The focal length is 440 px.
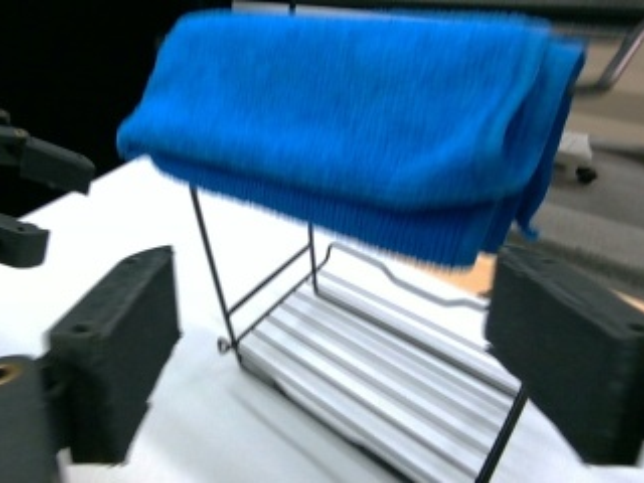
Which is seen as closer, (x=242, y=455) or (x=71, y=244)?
(x=242, y=455)

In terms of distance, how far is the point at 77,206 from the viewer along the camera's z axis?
579 millimetres

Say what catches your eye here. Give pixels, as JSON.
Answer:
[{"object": "towel", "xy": [351, 121]}]

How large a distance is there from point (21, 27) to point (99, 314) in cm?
149.0

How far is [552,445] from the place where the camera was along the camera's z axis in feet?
1.02

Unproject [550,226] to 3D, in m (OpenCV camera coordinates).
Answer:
(0.731, -0.049, 1.451)

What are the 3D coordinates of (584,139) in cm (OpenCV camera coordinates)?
(95.8, -37.2, 165.8)

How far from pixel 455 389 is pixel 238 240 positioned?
281mm

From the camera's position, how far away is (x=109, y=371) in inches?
2.54

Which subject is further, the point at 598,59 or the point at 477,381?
the point at 598,59

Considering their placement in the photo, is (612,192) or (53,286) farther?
(612,192)

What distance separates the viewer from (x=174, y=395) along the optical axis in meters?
0.35

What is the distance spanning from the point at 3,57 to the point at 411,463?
56.74 inches

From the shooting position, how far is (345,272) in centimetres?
45.4

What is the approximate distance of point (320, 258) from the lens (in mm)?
471

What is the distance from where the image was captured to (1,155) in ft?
0.81

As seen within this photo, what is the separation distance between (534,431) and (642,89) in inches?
45.69

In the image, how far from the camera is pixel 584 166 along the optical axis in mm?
1610
